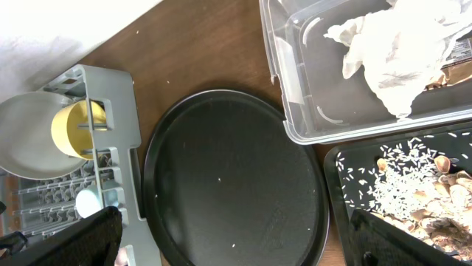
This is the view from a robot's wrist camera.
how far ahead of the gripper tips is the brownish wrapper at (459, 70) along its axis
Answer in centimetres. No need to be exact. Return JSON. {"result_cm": 18}
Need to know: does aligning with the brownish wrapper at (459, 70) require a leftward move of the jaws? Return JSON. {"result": false}
